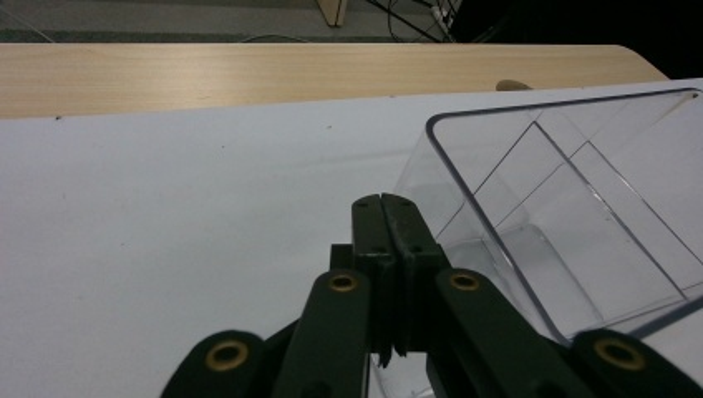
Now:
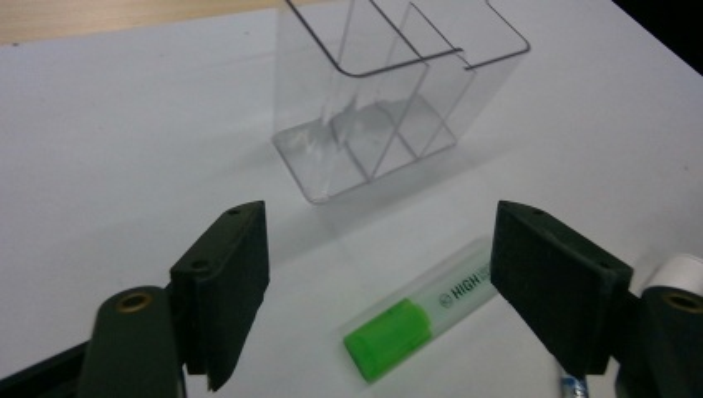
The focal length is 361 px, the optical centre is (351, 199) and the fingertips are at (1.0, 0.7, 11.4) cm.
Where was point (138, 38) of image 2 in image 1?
[199, 122]
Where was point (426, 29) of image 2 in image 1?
[600, 163]
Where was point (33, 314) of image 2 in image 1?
out of view
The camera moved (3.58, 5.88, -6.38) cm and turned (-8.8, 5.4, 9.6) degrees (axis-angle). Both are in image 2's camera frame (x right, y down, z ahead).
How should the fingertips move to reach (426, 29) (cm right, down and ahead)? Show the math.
In image 1: (600, 163)
Lens distortion: small
Without the rotation = (600, 163) rotated by (8.8, -5.4, -9.6) degrees = (547, 72)
Parallax in x = 547 - 426 = 121 px
Pixels from centre = 547 - 351 = 196 px
Depth = (focal length * move right - pixels from centre * move ahead) / parallax = (361 * 3.58 - 196 * (-6.38)) / 121 = (1292.38 - (-1250.48)) / 121 = 2542.86 / 121 = 21.0 cm
Right of the camera = (x - centre x) * depth / focal length = (426 - 351) * 21.0 / 361 = 4.4 cm
Down from the camera = (y - centre y) * depth / focal length = (29 - 199) * 21.0 / 361 = -9.9 cm
From the fingertips = (right, down, depth) - fingertips = (4.4, -9.9, 21.0) - (1.0, 0.7, 11.4) = (3.4, -10.6, 9.6) cm
Between the fingers? no
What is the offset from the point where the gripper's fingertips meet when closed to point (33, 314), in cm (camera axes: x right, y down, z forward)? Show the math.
In image 1: out of view, so can't triangulate
Estimated depth ~ 16.1 cm
Right of the camera = (x - centre x) * depth / focal length = (33 - 351) * 16.1 / 361 = -14.2 cm
Down from the camera = (y - centre y) * depth / focal length = (314 - 199) * 16.1 / 361 = 5.1 cm
From the fingertips = (right, down, depth) - fingertips = (-14.2, 5.1, 16.1) - (1.0, 0.7, 11.4) = (-15.2, 4.4, 4.7) cm
Between the fingers? no
